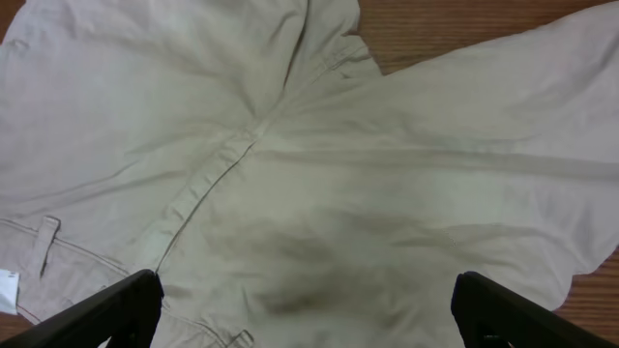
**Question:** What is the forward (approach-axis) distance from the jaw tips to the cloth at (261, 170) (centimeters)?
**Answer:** Around 17.8 centimeters forward.

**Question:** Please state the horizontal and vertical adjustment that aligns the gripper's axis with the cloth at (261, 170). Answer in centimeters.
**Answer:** Move the gripper 4.0 centimeters left and 4.1 centimeters down.

